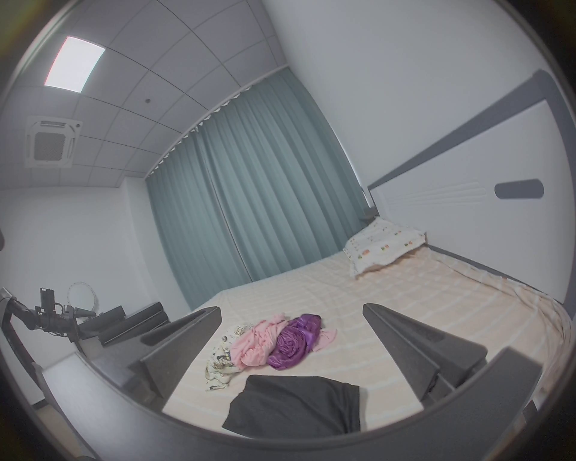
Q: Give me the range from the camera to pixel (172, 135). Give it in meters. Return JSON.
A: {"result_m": 1.891}
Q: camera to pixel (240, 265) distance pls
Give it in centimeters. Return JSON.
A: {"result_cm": 203.7}
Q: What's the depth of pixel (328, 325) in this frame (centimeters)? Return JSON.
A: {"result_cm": 51.3}
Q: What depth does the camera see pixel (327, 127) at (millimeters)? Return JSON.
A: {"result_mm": 1560}
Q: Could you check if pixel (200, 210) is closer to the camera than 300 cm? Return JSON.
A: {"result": true}
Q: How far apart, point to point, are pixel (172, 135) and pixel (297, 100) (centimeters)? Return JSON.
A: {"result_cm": 200.6}
